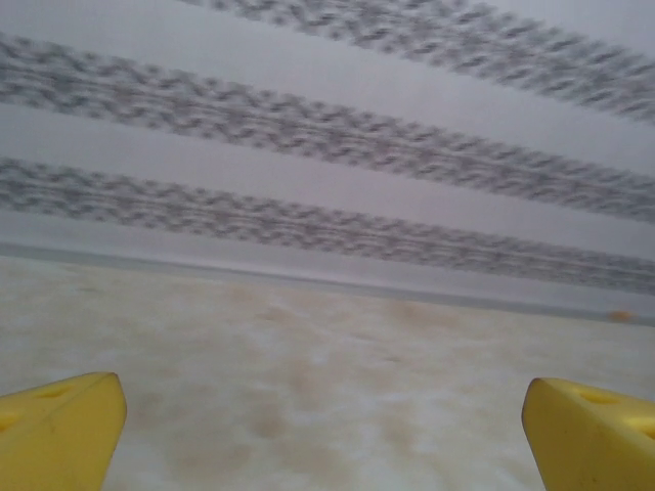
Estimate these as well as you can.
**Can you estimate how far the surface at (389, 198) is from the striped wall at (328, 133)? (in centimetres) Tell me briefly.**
~12.5 centimetres

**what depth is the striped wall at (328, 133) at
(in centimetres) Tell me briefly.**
Estimated at 48.4 centimetres.

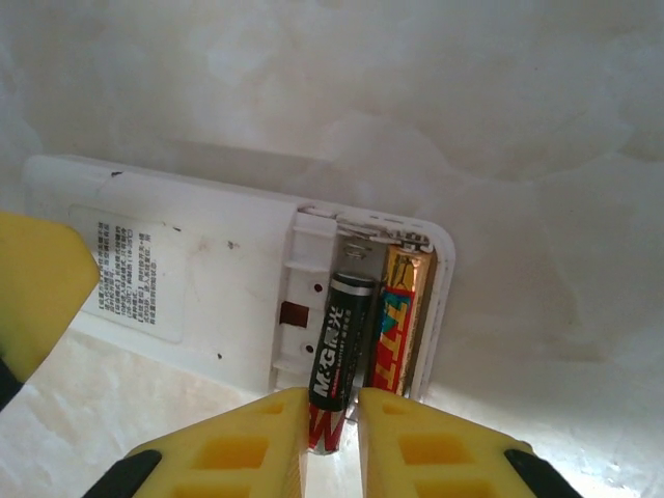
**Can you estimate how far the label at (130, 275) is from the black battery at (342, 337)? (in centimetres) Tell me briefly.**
~6.1 centimetres

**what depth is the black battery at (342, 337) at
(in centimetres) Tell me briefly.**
Estimated at 9.1 centimetres.

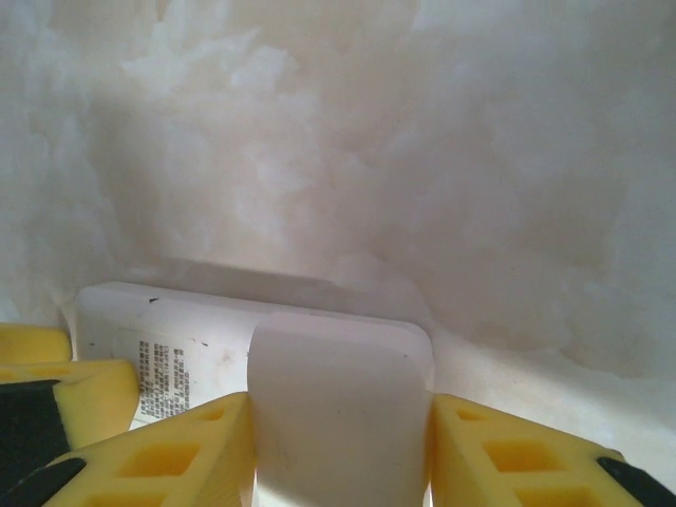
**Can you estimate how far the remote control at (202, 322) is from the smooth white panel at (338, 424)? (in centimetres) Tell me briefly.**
~6.1 centimetres

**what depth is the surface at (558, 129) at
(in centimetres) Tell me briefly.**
Estimated at 10.5 centimetres.

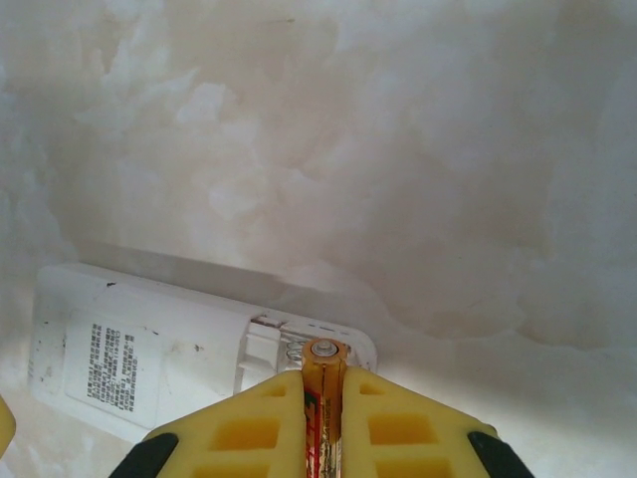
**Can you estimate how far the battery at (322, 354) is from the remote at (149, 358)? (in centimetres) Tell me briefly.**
~6.6 centimetres

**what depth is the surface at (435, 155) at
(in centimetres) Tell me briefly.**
Estimated at 11.0 centimetres.

